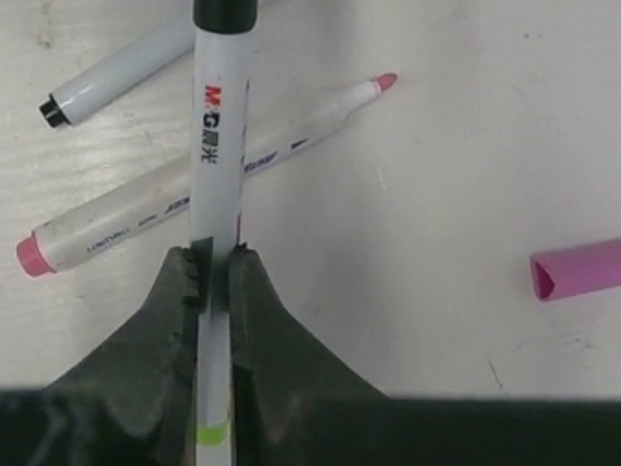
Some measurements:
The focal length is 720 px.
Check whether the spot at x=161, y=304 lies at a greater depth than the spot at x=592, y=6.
nope
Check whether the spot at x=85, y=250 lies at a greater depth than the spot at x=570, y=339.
nope
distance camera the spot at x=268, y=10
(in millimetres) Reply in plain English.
The spot at x=268, y=10 sits 194 millimetres from the camera.
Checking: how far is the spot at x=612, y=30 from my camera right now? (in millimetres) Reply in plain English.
In this image, the depth of the spot at x=612, y=30 is roughly 212 millimetres.
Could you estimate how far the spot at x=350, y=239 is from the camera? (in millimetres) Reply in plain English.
The picture puts the spot at x=350, y=239 at a depth of 203 millimetres.
